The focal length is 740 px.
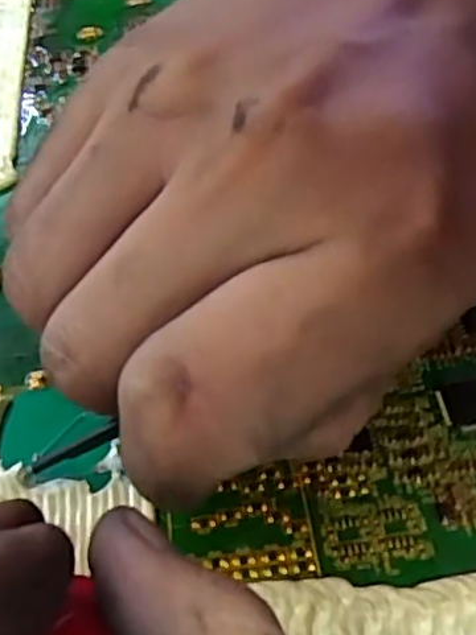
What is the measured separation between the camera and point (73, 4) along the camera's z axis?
26.4 cm

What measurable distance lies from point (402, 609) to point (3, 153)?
155 millimetres

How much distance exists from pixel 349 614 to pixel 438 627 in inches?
0.56

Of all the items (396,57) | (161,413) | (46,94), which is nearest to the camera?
(161,413)

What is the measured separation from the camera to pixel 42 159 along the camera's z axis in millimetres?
129

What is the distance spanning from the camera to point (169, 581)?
0.302ft

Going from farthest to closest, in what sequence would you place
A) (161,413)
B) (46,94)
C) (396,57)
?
(46,94)
(396,57)
(161,413)

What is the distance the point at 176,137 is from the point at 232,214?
0.051ft

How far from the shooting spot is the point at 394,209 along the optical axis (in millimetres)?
100

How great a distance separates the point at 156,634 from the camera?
87 mm

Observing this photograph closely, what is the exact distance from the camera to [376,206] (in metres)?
0.10

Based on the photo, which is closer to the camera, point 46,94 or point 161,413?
point 161,413

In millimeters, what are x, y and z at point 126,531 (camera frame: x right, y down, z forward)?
(-15, 29, 101)

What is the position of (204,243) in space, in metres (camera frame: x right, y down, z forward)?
(-0.005, -0.011, 0.104)

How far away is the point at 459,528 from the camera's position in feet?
0.45

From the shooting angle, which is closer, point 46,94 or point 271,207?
point 271,207

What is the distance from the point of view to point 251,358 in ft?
0.31

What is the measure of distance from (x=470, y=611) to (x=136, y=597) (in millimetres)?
63

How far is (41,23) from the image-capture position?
10.07 inches

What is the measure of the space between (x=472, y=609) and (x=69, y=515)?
7.2 centimetres

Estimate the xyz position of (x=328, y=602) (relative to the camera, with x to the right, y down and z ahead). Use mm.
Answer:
(15, 48, 127)

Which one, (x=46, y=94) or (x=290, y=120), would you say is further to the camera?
(x=46, y=94)
